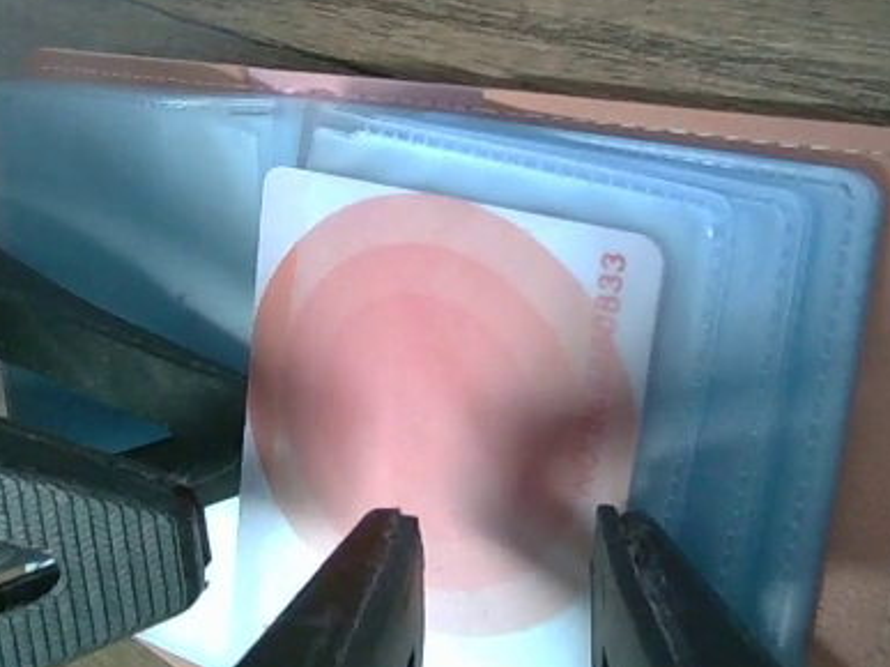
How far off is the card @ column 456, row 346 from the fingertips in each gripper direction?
Left 0.2 inches, up 0.6 inches, forward 0.7 inches

